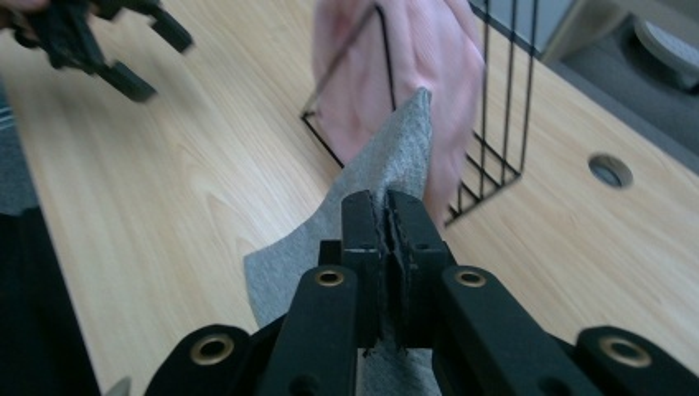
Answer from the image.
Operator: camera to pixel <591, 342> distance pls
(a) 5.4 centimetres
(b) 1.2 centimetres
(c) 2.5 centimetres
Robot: a
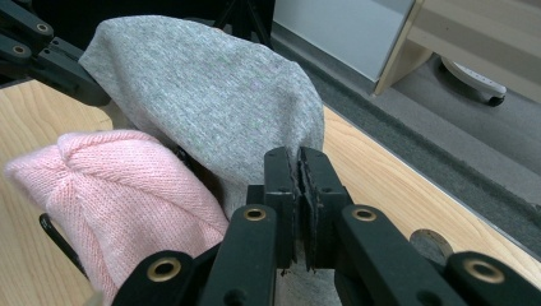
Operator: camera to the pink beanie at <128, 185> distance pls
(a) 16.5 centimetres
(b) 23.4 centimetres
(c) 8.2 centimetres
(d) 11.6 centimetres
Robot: d
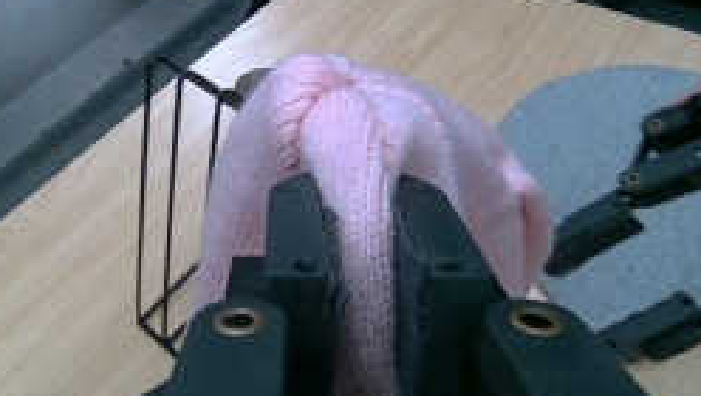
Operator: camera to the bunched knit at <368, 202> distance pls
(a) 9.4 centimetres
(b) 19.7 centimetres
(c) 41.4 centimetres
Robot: a
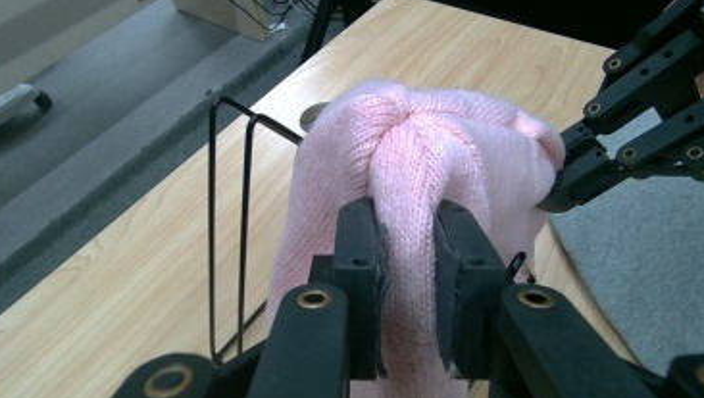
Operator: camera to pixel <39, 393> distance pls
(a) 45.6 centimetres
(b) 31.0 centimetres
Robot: b
